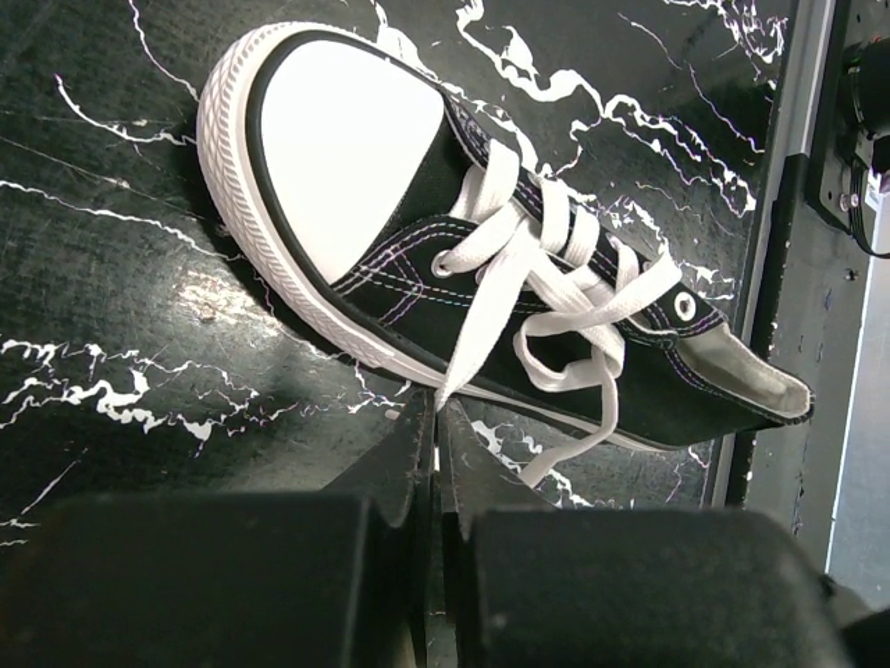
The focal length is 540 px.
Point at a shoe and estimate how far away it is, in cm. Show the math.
Pixel: (447, 265)
Edges: (410, 379), (556, 181)
Span in pixels = sqrt((556 - 410)**2 + (379 - 181)**2) = 246 px
Physical span ~ 8.2 cm
Depth = focal length * physical span / span in pixels = 540 * 8.2 / 246 = 18.0 cm
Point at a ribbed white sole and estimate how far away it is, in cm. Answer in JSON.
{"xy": [224, 156], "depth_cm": 14.0}
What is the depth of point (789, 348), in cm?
36.5
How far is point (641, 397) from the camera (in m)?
0.229
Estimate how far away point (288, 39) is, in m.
0.141
